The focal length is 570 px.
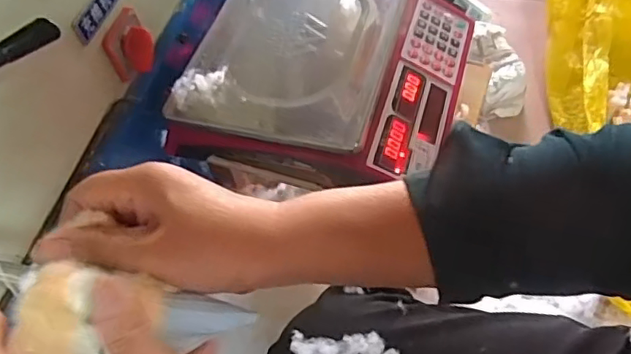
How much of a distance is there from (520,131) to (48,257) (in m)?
1.147

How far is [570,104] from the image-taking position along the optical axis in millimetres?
1188

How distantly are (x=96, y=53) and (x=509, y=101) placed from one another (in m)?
0.926

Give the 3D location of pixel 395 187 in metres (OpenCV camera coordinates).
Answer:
(0.046, 0.006, 0.320)

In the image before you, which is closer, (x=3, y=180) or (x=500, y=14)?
(x=3, y=180)

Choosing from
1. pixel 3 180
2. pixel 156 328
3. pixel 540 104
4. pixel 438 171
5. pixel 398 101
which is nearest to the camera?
pixel 156 328

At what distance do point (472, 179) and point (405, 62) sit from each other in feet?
1.307

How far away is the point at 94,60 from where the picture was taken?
0.611m

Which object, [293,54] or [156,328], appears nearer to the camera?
[156,328]

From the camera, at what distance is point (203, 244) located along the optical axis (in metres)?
0.286

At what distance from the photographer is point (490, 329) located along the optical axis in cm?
44.5

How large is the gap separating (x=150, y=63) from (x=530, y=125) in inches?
36.44

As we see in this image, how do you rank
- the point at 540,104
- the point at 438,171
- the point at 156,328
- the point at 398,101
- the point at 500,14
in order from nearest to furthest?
the point at 156,328
the point at 438,171
the point at 398,101
the point at 540,104
the point at 500,14

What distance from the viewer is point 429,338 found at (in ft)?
1.447

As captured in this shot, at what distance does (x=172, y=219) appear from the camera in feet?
0.941

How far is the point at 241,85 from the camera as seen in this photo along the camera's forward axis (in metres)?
0.635

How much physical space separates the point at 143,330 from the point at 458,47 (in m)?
0.584

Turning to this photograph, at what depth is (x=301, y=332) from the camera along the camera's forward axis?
0.463 meters

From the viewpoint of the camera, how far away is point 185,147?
2.183 feet

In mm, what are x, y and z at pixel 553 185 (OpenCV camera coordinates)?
(127, 4, 296)

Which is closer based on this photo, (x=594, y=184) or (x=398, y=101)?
(x=594, y=184)

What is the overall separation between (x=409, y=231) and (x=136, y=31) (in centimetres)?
42.9

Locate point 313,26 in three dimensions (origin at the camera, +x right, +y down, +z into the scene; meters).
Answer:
(-0.002, -0.180, 0.670)
